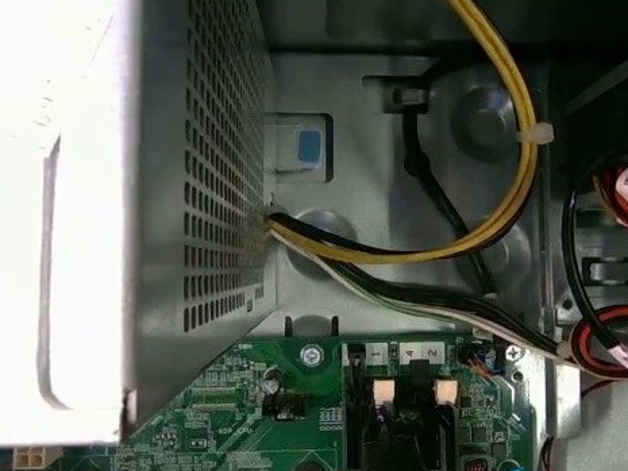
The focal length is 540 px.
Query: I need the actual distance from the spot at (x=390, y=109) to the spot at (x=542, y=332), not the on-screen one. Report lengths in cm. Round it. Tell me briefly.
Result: The straight-line distance between the spot at (x=390, y=109) and the spot at (x=542, y=332) is 10 cm.
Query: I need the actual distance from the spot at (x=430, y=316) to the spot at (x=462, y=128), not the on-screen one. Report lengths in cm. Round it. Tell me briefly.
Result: The straight-line distance between the spot at (x=430, y=316) and the spot at (x=462, y=128) is 7 cm.
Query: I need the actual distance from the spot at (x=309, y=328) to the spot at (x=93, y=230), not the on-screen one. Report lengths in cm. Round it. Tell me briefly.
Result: The straight-line distance between the spot at (x=309, y=328) and the spot at (x=93, y=230) is 15 cm.
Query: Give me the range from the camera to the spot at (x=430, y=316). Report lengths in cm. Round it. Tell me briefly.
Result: Seen from the camera, the spot at (x=430, y=316) lies at a depth of 19 cm.
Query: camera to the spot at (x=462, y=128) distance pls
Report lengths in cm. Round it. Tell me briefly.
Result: The depth of the spot at (x=462, y=128) is 21 cm.
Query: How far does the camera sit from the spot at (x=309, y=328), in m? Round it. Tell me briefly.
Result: From the viewpoint of this photo, the spot at (x=309, y=328) is 0.20 m away.
